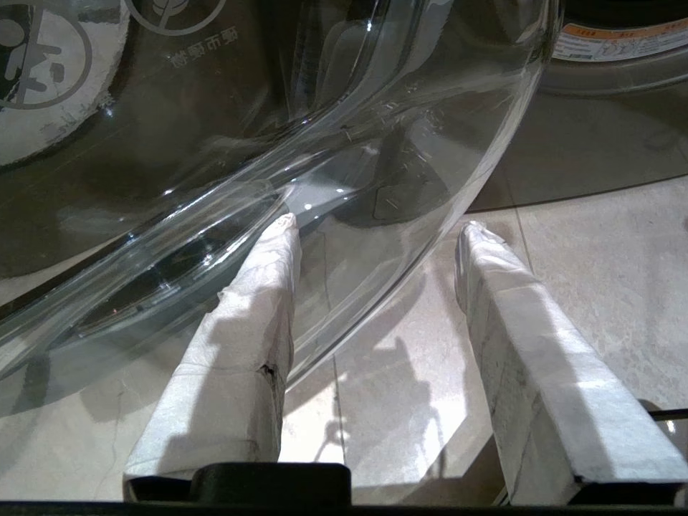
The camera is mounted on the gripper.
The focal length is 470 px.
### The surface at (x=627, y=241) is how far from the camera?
about 77.0 centimetres

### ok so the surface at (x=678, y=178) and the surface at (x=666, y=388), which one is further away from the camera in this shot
the surface at (x=678, y=178)

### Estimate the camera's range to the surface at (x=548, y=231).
about 78.0 centimetres

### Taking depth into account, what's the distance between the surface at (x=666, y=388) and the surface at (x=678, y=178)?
about 37.0 centimetres

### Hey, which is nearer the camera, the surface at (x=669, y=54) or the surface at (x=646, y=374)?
the surface at (x=669, y=54)

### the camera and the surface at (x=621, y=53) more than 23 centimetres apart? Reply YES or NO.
YES

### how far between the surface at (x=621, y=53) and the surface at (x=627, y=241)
about 36.5 centimetres

